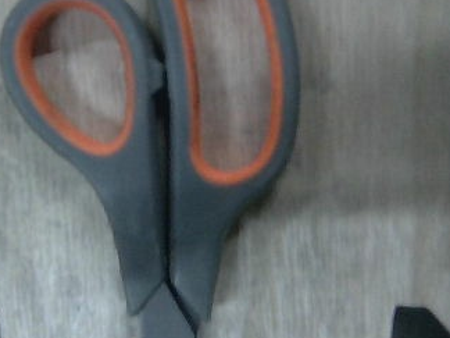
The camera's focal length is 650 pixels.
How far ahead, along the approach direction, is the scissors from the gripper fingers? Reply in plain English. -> 0.016 m.
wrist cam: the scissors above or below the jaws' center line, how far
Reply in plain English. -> Offset is 0.023 m up.
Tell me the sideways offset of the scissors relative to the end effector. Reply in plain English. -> It comes to 0.006 m left.
